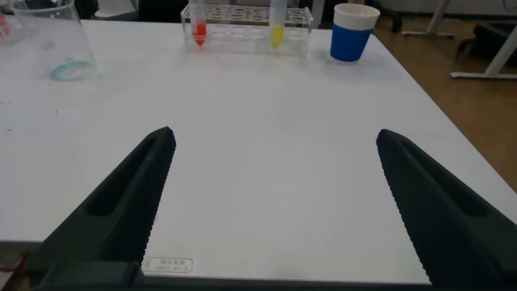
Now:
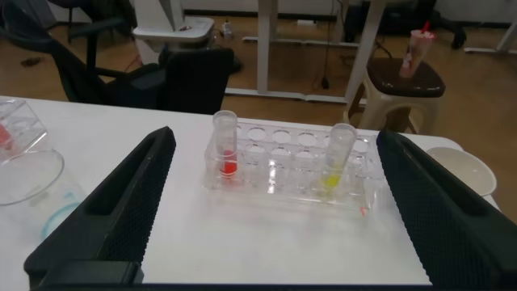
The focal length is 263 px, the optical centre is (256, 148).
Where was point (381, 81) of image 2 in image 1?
hidden
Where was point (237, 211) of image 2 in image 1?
[209, 60]
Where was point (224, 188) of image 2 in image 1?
[198, 52]
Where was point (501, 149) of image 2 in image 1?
hidden
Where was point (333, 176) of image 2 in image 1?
[277, 27]
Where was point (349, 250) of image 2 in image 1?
[291, 73]
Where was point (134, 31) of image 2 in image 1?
[95, 13]
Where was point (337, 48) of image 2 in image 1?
hidden
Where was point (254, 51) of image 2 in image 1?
hidden
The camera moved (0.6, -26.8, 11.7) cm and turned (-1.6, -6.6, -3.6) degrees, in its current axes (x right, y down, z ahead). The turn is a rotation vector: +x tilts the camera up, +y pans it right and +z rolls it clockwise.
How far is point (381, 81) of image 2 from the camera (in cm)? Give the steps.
In image 1: hidden, so can't triangulate
Depth by eye ≈ 110.4 cm
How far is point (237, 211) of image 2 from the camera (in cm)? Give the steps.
In image 1: (209, 60)
Lens distortion: small
With the camera's turn undone = (209, 60) rotated by (1.6, 6.6, 3.6) degrees = (245, 51)
Disparity in y = 51 − 211 = -160 px
Pixels from centre = 51 − 148 = -97 px
Depth = (focal length × move down − pixels from centre × move ahead) / disparity = (263 × (-26.8) − (-97) × 11.7) / (-160) = (-7048.4 − (-1134.9)) / (-160) = -5913.5 / (-160) = 37.0 cm
